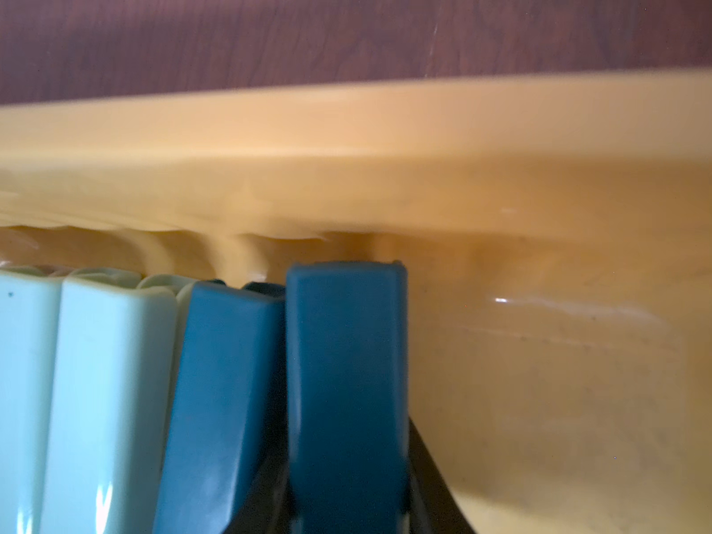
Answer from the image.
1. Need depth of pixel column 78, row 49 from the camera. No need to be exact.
13 cm.
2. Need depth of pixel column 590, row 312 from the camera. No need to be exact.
9 cm.
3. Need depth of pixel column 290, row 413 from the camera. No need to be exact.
6 cm.
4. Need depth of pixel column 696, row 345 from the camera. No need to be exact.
9 cm.
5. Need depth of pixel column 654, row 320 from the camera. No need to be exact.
9 cm.
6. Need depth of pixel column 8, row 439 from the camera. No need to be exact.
9 cm.
